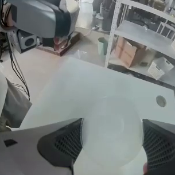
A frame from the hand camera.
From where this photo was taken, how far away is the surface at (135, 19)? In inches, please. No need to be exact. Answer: About 77 in.
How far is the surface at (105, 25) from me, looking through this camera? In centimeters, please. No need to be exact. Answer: About 166 cm.
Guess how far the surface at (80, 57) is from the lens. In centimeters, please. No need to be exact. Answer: About 162 cm.
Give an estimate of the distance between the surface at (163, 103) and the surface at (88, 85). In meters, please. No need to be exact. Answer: About 0.36 m.
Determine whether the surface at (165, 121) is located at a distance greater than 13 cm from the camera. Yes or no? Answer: Yes.
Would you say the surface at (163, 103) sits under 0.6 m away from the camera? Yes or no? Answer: Yes.
